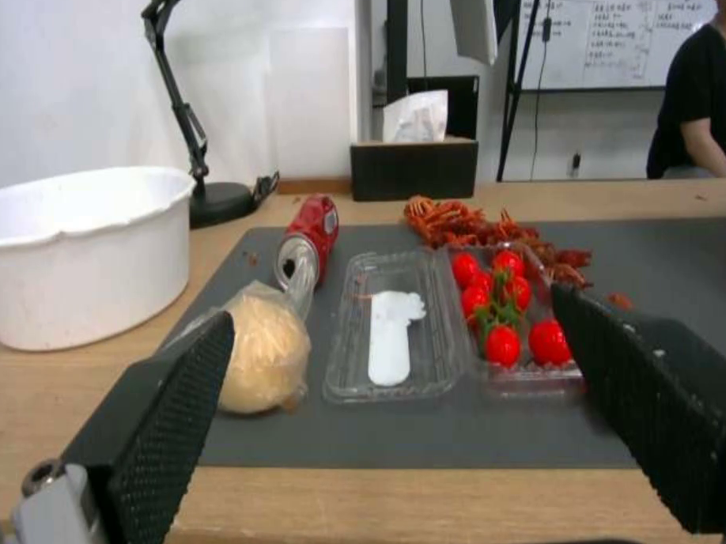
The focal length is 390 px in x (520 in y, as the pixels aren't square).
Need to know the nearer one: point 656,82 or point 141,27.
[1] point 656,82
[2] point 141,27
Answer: 2
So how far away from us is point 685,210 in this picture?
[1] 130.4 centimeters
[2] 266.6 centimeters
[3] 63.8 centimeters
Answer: 3
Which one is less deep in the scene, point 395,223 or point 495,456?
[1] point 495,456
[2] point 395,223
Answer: 1
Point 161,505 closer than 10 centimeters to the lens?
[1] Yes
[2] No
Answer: 1
